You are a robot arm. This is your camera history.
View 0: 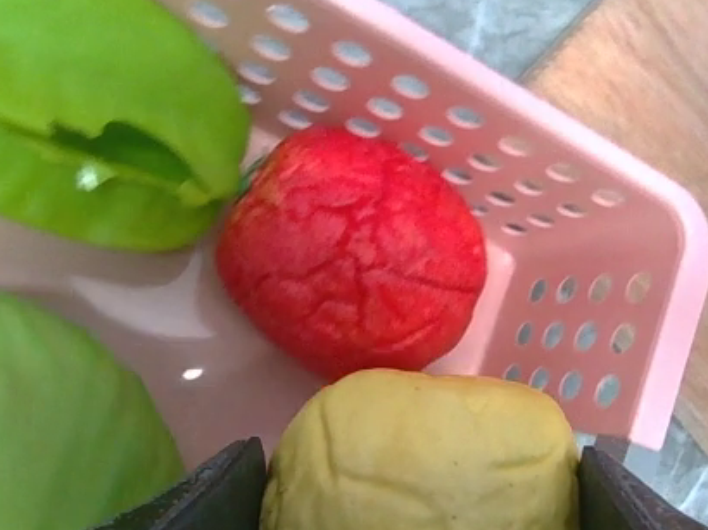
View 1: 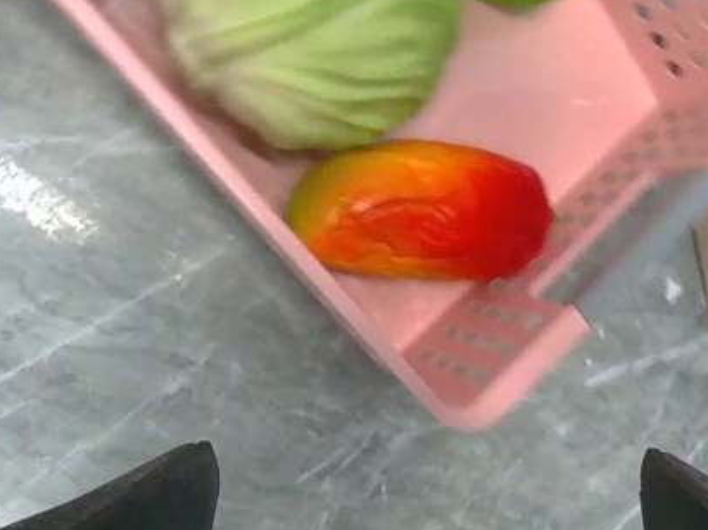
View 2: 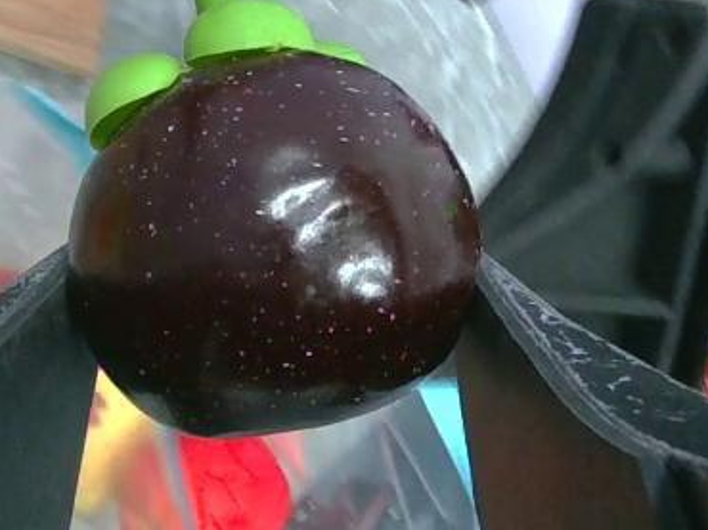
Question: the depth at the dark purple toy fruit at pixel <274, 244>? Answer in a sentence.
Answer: The depth is 4.2 inches.

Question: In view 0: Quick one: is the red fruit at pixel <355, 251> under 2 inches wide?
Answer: No

